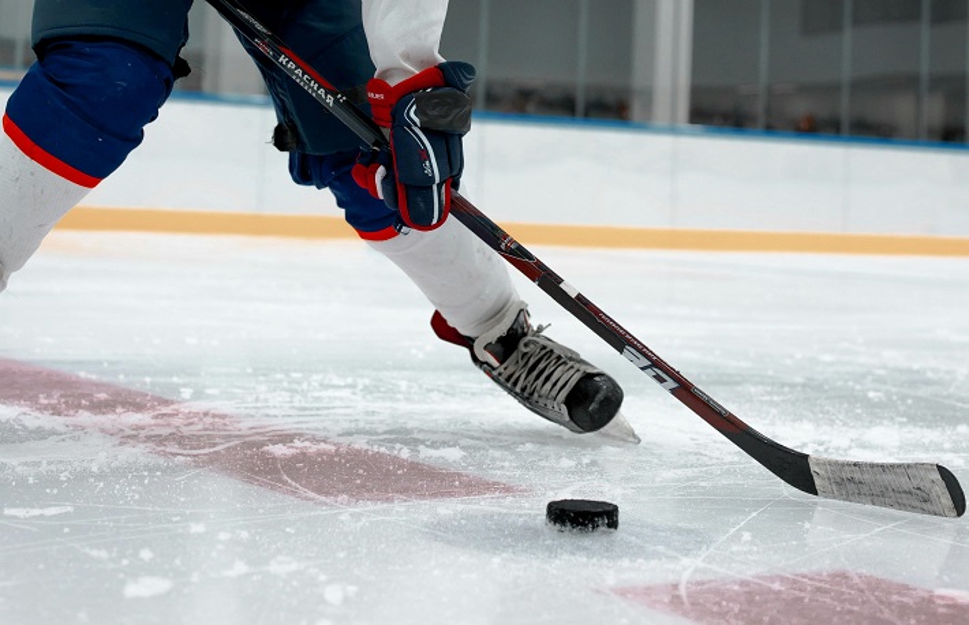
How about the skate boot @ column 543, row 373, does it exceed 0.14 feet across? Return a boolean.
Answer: true
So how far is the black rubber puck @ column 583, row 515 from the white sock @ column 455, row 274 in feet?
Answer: Close to 2.3 feet.
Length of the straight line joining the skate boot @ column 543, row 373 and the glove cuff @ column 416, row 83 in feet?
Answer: approx 1.6 feet
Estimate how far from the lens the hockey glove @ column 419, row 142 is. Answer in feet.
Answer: That's 7.0 feet.
